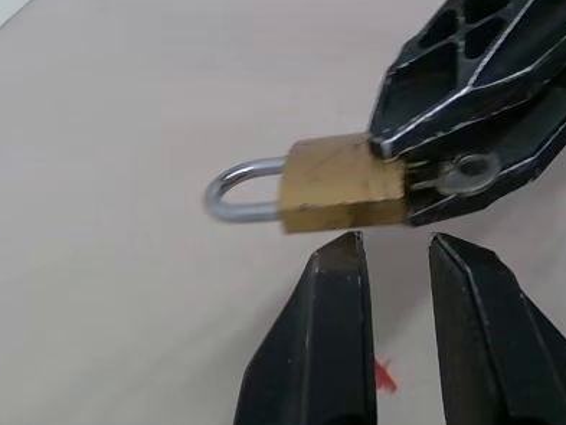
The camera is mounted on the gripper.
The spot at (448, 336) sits 8 centimeters from the camera.
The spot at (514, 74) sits 9 centimeters from the camera.
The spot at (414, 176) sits 10 centimeters from the camera.
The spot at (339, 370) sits 6 centimeters from the camera.
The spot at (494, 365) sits 6 centimeters from the camera.
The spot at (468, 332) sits 7 centimeters from the camera.
